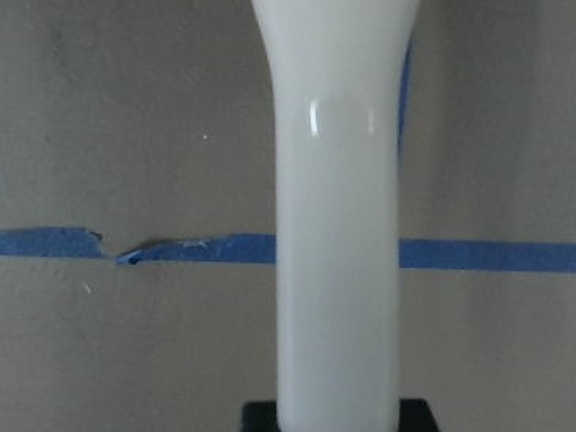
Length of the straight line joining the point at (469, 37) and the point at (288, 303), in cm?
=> 10.0 cm
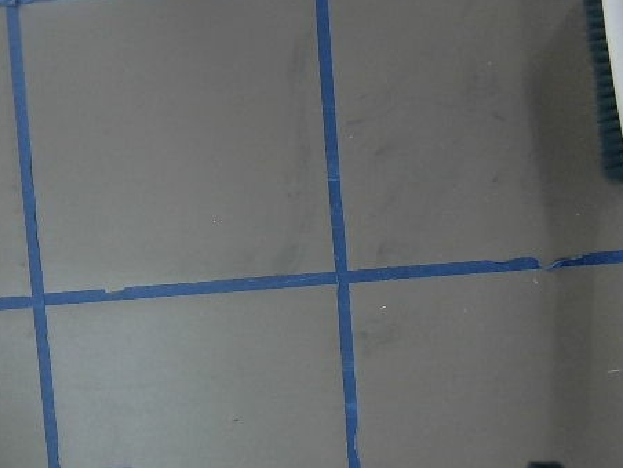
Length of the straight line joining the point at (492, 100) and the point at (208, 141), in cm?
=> 22.3 cm
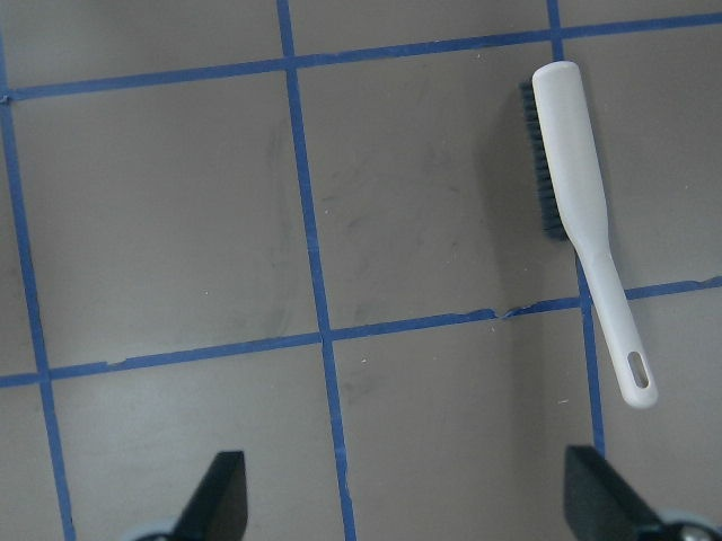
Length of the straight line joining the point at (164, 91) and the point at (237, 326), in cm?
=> 21.1 cm
